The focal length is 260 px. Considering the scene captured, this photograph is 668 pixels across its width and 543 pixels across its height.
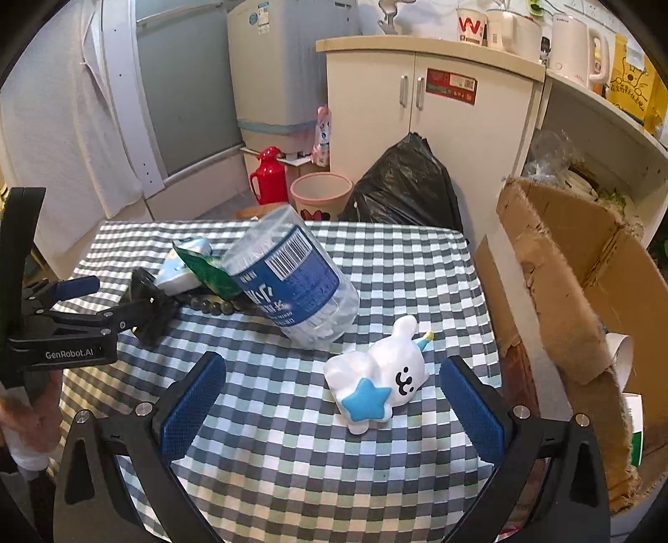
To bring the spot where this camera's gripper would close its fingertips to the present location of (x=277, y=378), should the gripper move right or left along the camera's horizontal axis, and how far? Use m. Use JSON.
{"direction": "left", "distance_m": 0.043}

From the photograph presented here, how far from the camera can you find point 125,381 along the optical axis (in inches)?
6.40

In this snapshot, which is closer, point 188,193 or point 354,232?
point 354,232

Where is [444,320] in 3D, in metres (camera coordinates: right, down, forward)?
(0.091, 0.033, 0.197)

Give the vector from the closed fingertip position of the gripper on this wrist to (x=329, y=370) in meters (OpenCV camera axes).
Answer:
(-0.004, 0.014, 0.011)

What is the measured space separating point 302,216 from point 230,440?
0.88 m

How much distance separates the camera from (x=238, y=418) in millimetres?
154

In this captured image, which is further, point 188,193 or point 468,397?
point 188,193

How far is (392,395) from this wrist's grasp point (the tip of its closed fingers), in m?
0.04

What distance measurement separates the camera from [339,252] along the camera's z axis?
26.4 cm

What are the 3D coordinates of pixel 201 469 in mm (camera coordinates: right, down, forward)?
(-90, 129, 124)

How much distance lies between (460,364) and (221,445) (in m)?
0.16

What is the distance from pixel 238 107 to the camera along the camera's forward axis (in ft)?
3.25

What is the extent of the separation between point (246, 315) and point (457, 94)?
71.2 cm

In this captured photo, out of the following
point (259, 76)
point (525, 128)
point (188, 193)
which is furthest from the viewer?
point (188, 193)

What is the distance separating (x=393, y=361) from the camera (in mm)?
139

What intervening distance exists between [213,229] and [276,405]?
0.776ft

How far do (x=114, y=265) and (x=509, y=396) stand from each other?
0.47 meters

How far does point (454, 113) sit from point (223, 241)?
66.0 centimetres

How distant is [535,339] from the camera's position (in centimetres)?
12.7

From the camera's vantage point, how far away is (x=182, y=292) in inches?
9.01

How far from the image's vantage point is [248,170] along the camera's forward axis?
129.3cm

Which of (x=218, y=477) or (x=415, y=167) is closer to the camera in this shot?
(x=218, y=477)

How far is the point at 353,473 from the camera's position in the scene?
0.13 meters

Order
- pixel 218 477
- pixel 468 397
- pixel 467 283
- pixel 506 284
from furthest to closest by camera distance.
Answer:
pixel 467 283
pixel 506 284
pixel 218 477
pixel 468 397

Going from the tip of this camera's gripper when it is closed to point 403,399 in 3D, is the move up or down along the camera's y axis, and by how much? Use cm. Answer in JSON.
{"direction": "down", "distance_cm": 3.5}

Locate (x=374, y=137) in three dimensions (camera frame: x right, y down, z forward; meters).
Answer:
(0.136, -0.481, 0.769)
